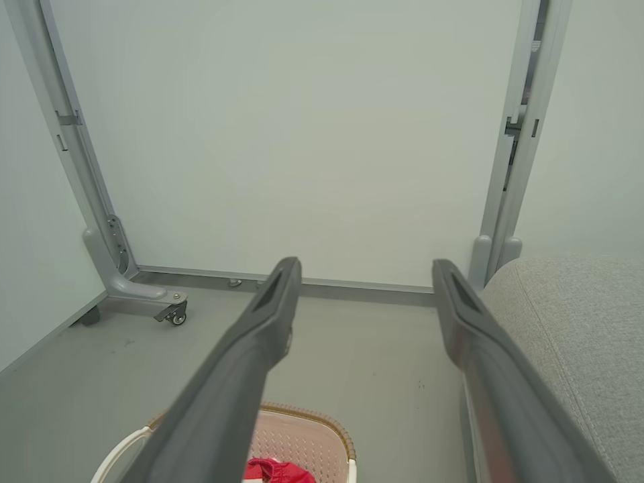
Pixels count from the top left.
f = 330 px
Prompt: Can you estimate how far pixel [280, 107] is from pixel [93, 241] (centimetres)? Roughly is fine.
Response: about 53 cm

Prompt: Is it pixel [93, 241] or pixel [507, 137] that's closer to the camera?
Response: pixel [507, 137]

Prompt: Could you check which is nearer to the camera, pixel [471, 306] or pixel [280, 107]?
Response: pixel [471, 306]

Prompt: Need depth of pixel [176, 41] from the camera. I need it in centimetres. Roughly is fine.
Response: about 67 cm

Prompt: Need depth of pixel [316, 349] from the camera. I need it in centimetres. Roughly is fine.
Response: about 75 cm

Prompt: Now find how far pixel [176, 41] is from pixel [507, 137]. I need it in centimetres. Roughly is fine.
Response: about 69 cm

Prompt: Can you tell how far pixel [298, 219] is from the camera (centimetres)? Roughly is fine.
Response: about 80 cm

